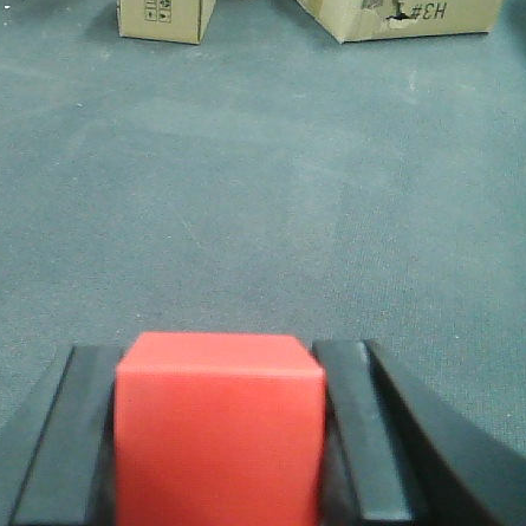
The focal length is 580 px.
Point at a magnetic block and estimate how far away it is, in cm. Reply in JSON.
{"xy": [219, 420], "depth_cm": 9.7}
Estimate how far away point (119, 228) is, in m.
0.50
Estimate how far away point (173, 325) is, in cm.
42.3
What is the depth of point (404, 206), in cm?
54.2
